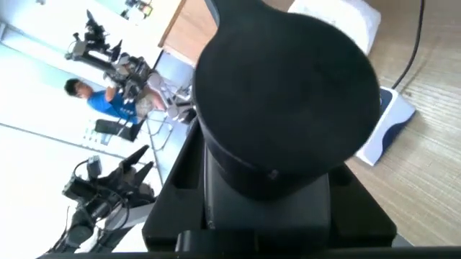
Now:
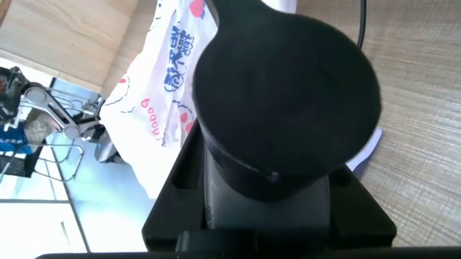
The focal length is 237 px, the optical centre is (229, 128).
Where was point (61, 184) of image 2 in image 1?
[152, 152]
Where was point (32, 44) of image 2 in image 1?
[182, 43]
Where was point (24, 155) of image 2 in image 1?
[131, 124]
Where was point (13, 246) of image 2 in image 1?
hidden
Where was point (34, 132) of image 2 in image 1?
[141, 107]
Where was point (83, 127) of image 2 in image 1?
[181, 109]
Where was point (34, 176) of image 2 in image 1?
[135, 142]
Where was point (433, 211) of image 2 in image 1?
[435, 154]
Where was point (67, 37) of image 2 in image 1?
[202, 39]
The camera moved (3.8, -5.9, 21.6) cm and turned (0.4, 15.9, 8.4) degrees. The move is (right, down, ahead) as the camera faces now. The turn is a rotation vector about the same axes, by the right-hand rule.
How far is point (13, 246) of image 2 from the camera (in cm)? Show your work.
Same point in image 1: hidden, so can't triangulate
Depth ≈ 203.1 cm
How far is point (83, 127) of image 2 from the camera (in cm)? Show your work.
Same point in image 1: (181, 109)
Lens distortion: small
Corrected for the turn = (181, 109) rotated by (-0.4, -15.9, -8.4) degrees = (104, 122)
Shift in x = 104 - 83 = 21 px
Pixels from centre = 104 - 229 = -125 px
Depth = (focal length × move right - pixels from centre × move ahead) / shift = (237 × 3.8 - (-125) × 21.6) / 21 = (900.6 - (-2700)) / 21 = 3600.6 / 21 = 171.5 cm
